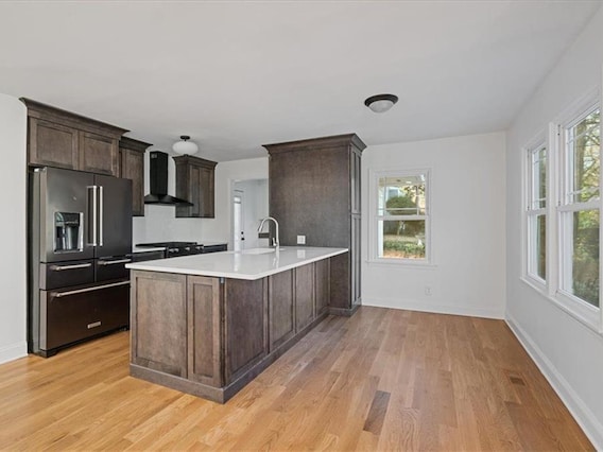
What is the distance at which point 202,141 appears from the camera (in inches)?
184

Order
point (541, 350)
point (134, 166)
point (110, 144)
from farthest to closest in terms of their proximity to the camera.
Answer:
point (134, 166) → point (110, 144) → point (541, 350)

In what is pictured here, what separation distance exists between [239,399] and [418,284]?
10.7ft

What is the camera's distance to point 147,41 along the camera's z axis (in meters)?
2.11

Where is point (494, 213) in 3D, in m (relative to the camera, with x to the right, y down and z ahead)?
(2.47, -0.16, 4.44)

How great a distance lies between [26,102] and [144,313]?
227 cm

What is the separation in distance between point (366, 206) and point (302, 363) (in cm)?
273

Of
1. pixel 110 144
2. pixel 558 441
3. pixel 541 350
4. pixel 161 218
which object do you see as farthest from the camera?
pixel 161 218

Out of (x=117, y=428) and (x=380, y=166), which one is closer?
(x=117, y=428)

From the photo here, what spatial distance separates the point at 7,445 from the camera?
181 cm

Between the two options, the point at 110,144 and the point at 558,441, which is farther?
the point at 110,144

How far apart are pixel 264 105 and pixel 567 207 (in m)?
2.60

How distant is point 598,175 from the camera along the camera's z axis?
2.12 metres

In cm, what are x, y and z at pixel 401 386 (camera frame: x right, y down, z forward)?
(75, 120, 256)

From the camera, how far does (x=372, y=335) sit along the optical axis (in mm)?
3698

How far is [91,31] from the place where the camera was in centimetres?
198

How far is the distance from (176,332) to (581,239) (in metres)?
2.90

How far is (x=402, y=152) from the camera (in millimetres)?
4864

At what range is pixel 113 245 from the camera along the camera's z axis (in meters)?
3.61

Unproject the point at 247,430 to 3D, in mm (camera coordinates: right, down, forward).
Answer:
(-318, 1204, 1982)

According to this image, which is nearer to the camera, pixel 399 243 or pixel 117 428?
pixel 117 428

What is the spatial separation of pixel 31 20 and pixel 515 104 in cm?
392

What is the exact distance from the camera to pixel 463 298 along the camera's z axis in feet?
15.0
